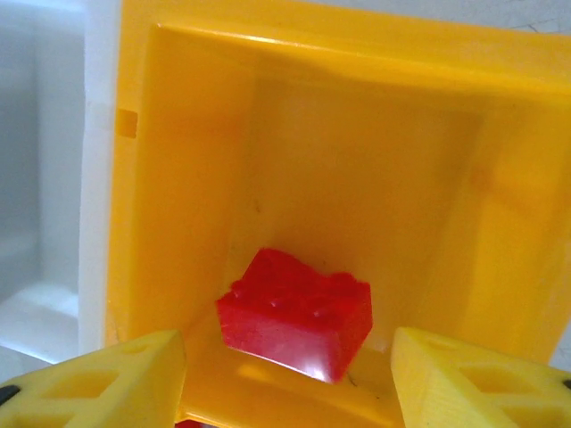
Report the depth value at the point at [450, 345]. Answer in meters.
0.078 m
Report the depth value at the point at [104, 217]. Answer in meters.
0.101 m
Report the depth value at the point at [237, 100]. Answer in meters.
0.144 m
Report the depth value at the point at [377, 144]. Answer in meters.
0.149 m
Report the depth value at the point at [229, 154]. Answer in meters.
0.150 m
Report the depth value at the point at [73, 296]. Answer in meters.
0.212 m
How far do you reckon the point at [104, 217] is from the point at [377, 144]? Answer in meters.
0.109 m
